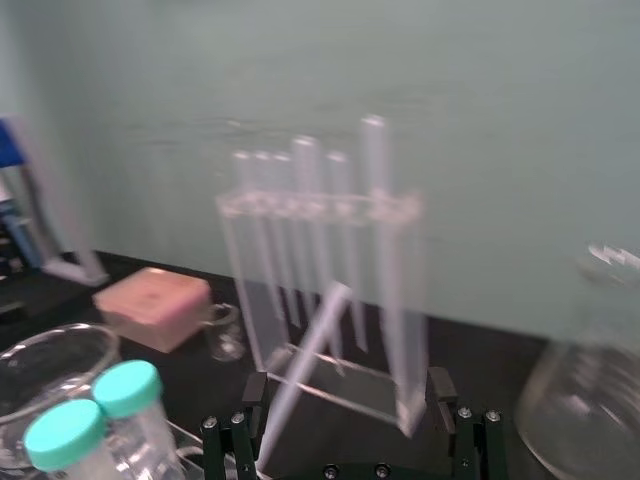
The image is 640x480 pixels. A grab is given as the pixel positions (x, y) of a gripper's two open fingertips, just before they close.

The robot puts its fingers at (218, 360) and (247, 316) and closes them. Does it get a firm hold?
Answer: Yes

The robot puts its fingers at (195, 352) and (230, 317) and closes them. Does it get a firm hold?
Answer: Yes

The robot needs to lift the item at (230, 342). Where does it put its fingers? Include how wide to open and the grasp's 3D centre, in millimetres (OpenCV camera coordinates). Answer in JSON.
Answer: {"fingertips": [[198, 345], [251, 328]], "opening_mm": 59, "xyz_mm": [-108, 100, 434]}

